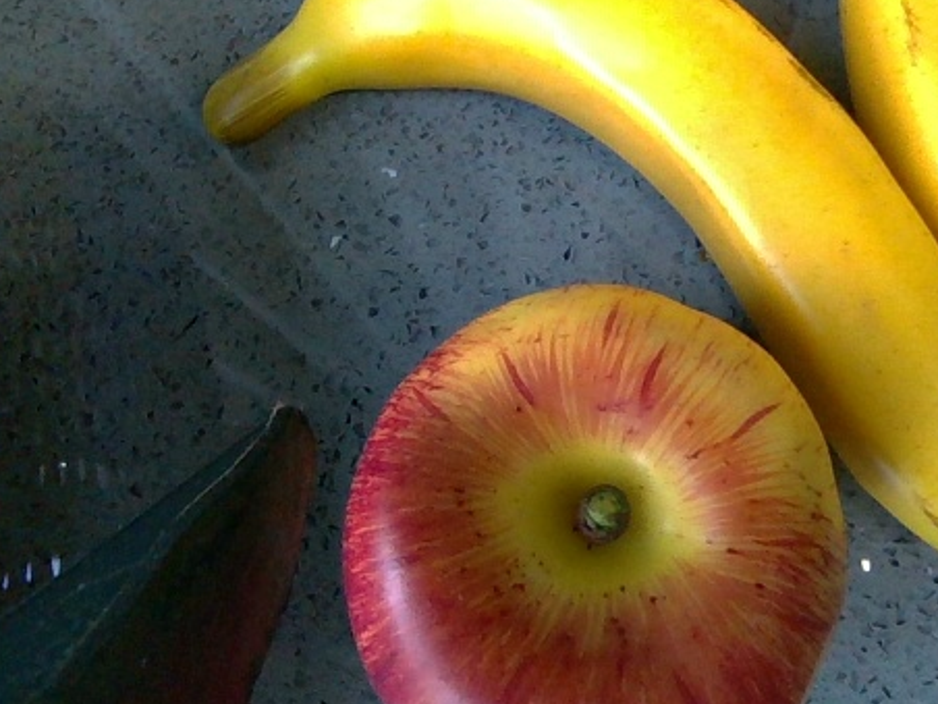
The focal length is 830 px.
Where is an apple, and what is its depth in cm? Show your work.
Pixel: (592, 553)
Opposite edges: (345, 517), (841, 517)
Apparent span = 841 - 345 = 496 px
Physical span ≈ 6.5 cm
Depth = focal length · physical span / apparent span = 830 · 6.5 / 496 = 10.9 cm
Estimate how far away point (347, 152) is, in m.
0.19
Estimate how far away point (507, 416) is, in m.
0.11
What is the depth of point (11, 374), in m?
0.18
